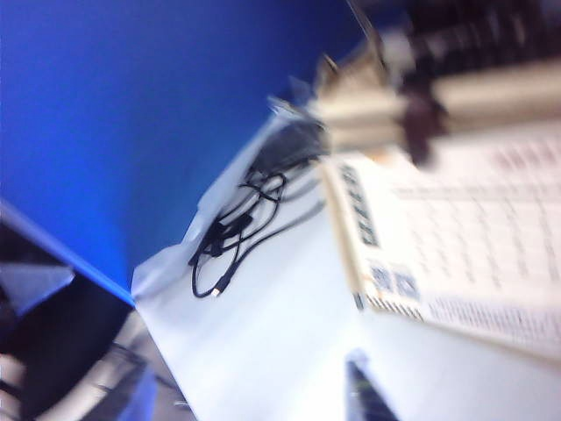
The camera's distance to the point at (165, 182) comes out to 580 millimetres.
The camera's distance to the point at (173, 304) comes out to 513 millimetres.
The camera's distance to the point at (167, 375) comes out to 422 millimetres.
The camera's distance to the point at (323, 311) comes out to 341 millimetres.
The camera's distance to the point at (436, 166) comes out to 196 millimetres.
